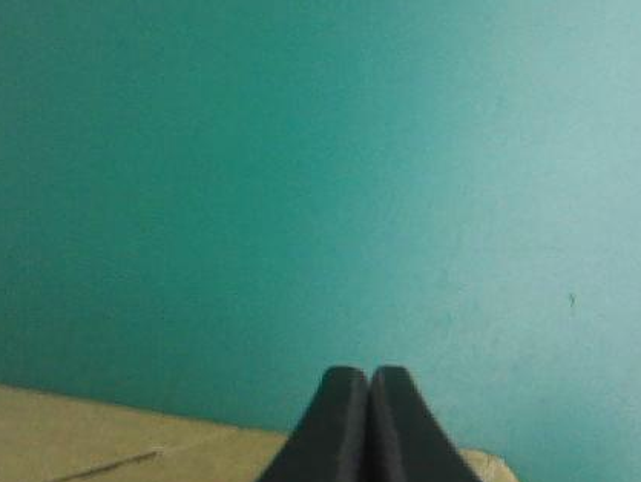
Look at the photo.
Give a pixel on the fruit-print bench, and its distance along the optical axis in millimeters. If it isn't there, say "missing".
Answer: missing
lateral/vertical alignment correction for the teal-green cover @ (514, 120)
(in millimeters) Roughly is fine. If it isn't there, say "missing".
Answer: 62 to the right; 2 up
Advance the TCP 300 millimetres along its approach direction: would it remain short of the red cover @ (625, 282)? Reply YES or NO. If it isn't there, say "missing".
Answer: missing
